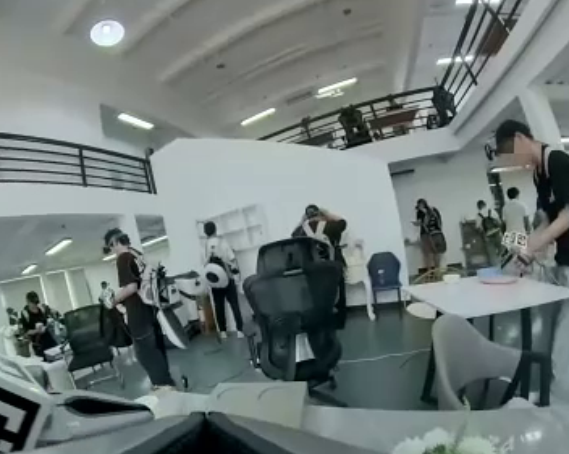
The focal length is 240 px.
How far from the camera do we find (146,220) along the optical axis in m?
4.293

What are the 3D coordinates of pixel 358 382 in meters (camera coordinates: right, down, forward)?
(0.645, 1.155, 1.710)

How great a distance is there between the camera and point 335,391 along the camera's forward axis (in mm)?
1608

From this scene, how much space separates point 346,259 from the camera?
346.0 centimetres

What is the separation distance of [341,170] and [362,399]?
302.3 cm

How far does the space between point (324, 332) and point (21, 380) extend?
4.689ft

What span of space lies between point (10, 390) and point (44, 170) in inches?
164.55

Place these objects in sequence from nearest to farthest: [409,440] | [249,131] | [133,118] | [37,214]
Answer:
[409,440], [37,214], [133,118], [249,131]

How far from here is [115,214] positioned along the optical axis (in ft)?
10.915

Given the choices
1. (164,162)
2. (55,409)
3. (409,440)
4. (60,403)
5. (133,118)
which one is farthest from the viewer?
(133,118)

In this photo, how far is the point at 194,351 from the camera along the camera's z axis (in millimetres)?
2819

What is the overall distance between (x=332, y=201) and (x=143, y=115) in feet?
15.091

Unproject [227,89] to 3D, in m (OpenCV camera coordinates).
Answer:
(-1.439, -4.077, 6.946)

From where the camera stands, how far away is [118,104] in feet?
14.133

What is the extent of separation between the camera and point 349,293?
11.749 ft

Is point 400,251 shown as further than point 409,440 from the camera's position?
Yes

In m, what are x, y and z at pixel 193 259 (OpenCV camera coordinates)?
(-1.561, 0.525, 4.015)

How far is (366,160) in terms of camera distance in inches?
146.64

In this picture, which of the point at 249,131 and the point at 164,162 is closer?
the point at 164,162

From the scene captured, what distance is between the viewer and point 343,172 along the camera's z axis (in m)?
3.751

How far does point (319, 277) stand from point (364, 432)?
91.3cm

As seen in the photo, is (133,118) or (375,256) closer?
(375,256)

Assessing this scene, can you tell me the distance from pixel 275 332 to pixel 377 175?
3.050 metres
